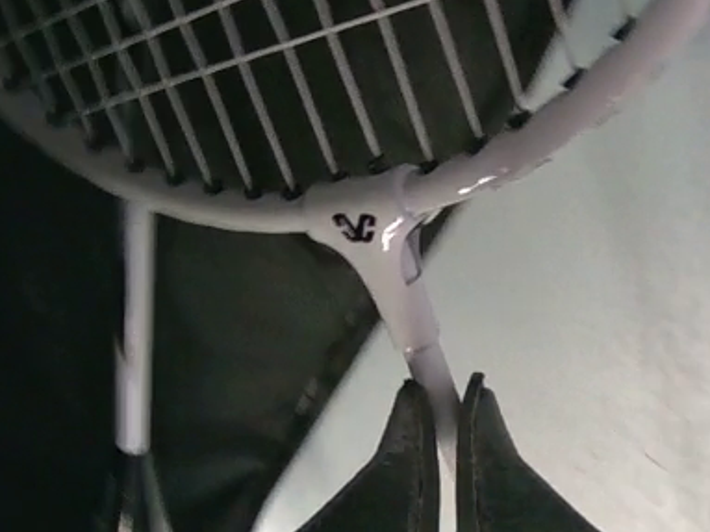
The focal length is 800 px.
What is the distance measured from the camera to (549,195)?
195 millimetres

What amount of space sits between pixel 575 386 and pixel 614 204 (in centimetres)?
6.0

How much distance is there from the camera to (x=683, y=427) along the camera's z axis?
0.20 meters

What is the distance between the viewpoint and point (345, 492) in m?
0.09

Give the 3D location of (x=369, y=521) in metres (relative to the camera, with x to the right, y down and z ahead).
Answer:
(0.002, 0.027, 0.084)

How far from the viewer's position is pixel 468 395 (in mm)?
133

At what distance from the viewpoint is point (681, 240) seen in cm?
17.6

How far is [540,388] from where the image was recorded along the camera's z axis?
0.23 meters

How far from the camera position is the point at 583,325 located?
0.679 ft

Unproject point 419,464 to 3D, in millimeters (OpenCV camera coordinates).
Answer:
(9, 26, 102)

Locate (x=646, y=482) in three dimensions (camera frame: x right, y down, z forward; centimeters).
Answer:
(8.4, 6.2, 21.9)

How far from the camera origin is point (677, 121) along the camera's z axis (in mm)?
164

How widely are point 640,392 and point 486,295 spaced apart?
5.0cm

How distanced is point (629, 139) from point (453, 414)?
84 millimetres

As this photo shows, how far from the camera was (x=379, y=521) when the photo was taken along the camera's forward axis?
3.30 inches
